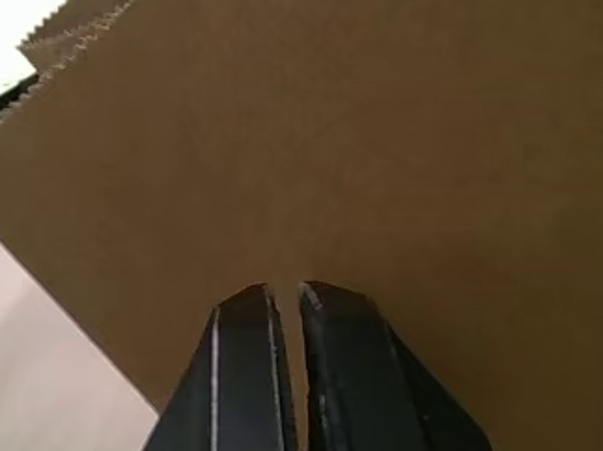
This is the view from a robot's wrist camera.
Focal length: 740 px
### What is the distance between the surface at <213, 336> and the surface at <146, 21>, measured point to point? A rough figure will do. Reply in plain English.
From the surface at <213, 336> to the surface at <146, 21> it is 4 cm.

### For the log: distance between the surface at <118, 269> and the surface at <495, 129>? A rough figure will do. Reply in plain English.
The straight-line distance between the surface at <118, 269> and the surface at <495, 129> is 6 cm.

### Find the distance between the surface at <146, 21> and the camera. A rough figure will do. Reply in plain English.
The surface at <146, 21> is at a depth of 9 cm.

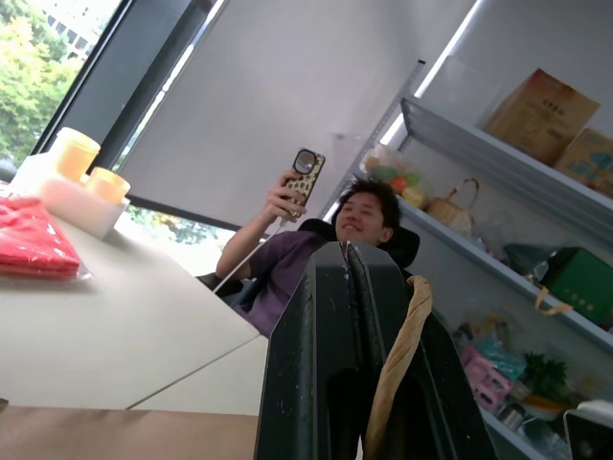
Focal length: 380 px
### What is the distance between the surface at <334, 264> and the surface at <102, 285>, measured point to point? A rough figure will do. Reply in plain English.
From the surface at <334, 264> to the surface at <102, 285> it is 49 cm.

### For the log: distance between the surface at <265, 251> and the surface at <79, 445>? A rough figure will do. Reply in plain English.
The straight-line distance between the surface at <265, 251> and the surface at <79, 445> is 88 cm.

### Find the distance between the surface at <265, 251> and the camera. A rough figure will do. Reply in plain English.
The surface at <265, 251> is at a depth of 114 cm.

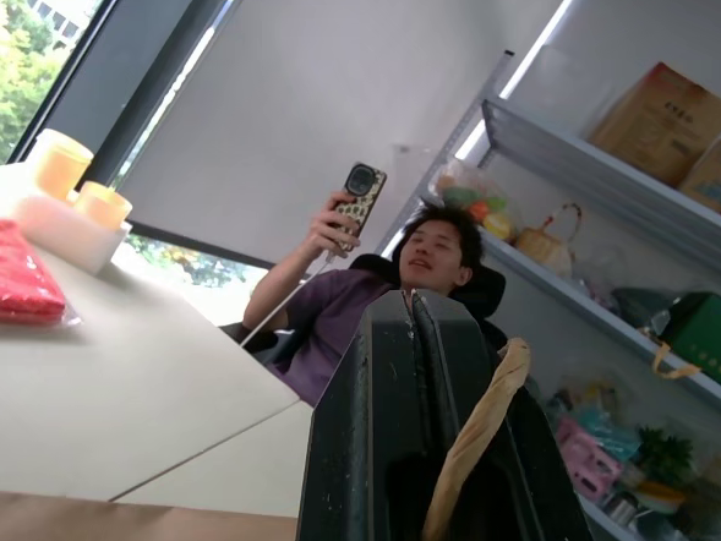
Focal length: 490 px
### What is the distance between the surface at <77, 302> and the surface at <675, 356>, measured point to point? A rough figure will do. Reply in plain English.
From the surface at <77, 302> to the surface at <675, 356> it is 140 cm.

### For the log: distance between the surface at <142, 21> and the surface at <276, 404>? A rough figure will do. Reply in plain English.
The straight-line distance between the surface at <142, 21> and the surface at <276, 404> is 77 cm.

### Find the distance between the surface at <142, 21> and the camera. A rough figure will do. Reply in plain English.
The surface at <142, 21> is at a depth of 91 cm.

